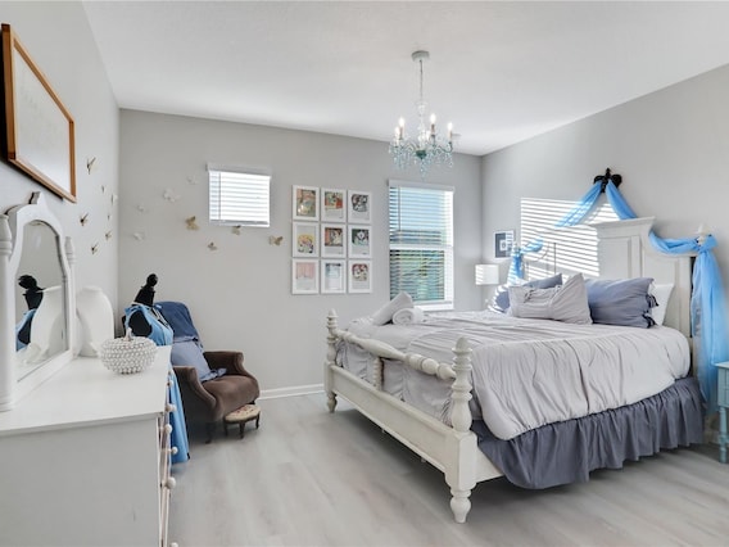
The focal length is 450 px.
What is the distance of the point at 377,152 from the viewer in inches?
198

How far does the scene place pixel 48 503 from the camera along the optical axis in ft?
3.67

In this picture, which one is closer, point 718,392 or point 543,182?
point 718,392

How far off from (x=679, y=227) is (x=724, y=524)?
2.19 meters

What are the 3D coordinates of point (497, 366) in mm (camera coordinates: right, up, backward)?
(689, -483, -2330)

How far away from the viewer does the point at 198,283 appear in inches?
168

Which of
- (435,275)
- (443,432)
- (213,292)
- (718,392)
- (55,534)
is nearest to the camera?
(55,534)

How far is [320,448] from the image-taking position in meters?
3.18

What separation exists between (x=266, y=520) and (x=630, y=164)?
3870 mm

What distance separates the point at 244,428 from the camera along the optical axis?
3.52 metres

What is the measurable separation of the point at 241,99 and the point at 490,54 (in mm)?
2049

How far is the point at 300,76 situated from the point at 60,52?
1.66 metres

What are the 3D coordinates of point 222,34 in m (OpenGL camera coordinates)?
(-0.87, 1.46, -2.76)

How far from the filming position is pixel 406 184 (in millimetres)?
5159

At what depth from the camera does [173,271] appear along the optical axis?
13.7ft

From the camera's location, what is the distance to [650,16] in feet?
8.35

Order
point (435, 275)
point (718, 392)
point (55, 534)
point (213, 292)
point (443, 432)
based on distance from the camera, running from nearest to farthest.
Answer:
point (55, 534) < point (443, 432) < point (718, 392) < point (213, 292) < point (435, 275)

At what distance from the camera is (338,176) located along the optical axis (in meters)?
4.84

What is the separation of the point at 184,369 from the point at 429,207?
3.34 meters

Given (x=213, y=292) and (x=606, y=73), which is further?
(x=213, y=292)

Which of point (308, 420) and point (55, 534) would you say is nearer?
point (55, 534)

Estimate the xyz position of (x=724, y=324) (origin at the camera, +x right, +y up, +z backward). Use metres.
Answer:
(2.53, -0.36, -3.14)

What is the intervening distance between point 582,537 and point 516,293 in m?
2.19
